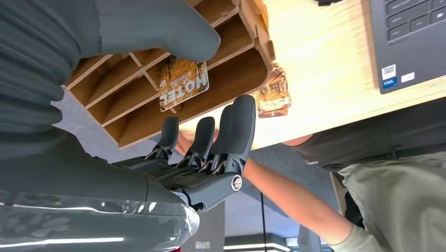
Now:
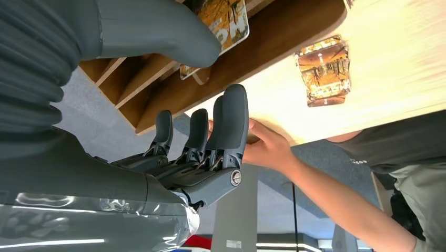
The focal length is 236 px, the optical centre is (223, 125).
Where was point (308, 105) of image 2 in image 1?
[259, 116]
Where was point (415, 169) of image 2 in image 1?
[356, 168]
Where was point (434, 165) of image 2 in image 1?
[370, 163]
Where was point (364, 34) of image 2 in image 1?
[296, 64]
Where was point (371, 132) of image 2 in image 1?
[320, 136]
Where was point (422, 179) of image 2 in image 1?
[361, 175]
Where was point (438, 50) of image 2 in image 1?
[349, 76]
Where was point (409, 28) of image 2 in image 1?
[327, 60]
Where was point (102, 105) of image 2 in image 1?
[66, 113]
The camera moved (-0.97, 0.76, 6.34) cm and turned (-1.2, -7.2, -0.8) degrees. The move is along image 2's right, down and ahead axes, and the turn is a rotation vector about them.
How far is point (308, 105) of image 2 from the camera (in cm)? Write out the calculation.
Same point in image 1: (259, 116)
Lens distortion: small
Without the rotation = (259, 116) rotated by (1.2, 7.2, 0.8) degrees = (290, 111)
Disparity in x = 290 - 308 = -18 px
Pixels from centre = 290 - 223 = 67 px
Depth = (focal length × move right - pixels from centre × move ahead) / disparity = (236 × (-0.97) - 67 × 6.34) / (-18) = (-228.92 - 424.78) / (-18) = -653.7 / (-18) = 36.3 cm
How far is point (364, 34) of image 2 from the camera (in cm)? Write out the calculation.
Same point in image 1: (296, 64)
Lens distortion: small
Without the rotation = (296, 64) rotated by (1.2, 7.2, 0.8) degrees = (331, 57)
Disparity in x = 331 - 364 = -33 px
Pixels from centre = 331 - 223 = 108 px
Depth = (focal length × move right - pixels from centre × move ahead) / disparity = (236 × (-0.97) - 108 × 6.34) / (-33) = (-228.92 - 684.72) / (-33) = -913.64 / (-33) = 27.7 cm
